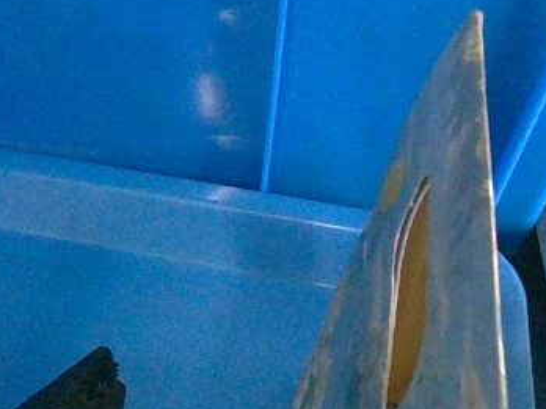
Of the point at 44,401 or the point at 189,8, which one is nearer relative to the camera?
the point at 44,401

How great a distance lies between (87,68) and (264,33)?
72 millimetres

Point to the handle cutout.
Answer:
(407, 293)

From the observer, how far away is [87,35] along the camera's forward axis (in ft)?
0.778

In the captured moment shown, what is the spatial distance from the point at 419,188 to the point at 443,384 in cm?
5.0

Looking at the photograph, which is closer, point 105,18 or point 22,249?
point 105,18

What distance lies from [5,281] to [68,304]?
3.0 centimetres

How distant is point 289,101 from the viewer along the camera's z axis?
24.0cm

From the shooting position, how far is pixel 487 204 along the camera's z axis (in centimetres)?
8.2

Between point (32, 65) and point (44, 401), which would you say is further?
point (32, 65)

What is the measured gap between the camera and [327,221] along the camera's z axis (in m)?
0.265

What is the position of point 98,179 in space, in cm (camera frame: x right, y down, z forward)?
(-7.5, -1.1, 27.9)

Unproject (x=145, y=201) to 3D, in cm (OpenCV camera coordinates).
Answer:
(-5.4, -0.1, 27.6)

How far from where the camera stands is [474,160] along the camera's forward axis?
9.2 centimetres

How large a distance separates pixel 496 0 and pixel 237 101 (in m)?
0.100

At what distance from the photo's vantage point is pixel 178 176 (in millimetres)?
281

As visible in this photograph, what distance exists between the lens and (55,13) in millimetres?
233

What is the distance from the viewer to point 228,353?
0.252m
